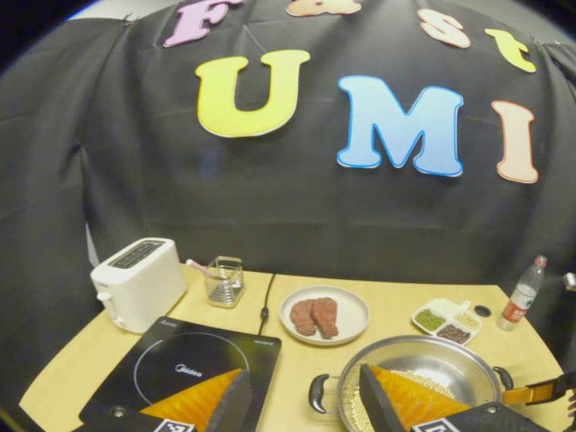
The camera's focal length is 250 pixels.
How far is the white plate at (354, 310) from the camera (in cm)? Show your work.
Actual size ≈ 22.3 cm
Opposite edges: (280, 315), (369, 315)
Size in the image = 369 - 280 = 89 px
Distance from the camera = focal length * actual size / size in the image = 250 * 22.3 / 89 = 62.6 cm
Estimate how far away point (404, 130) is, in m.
0.600
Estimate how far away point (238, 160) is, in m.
0.694
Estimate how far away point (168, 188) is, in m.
0.751
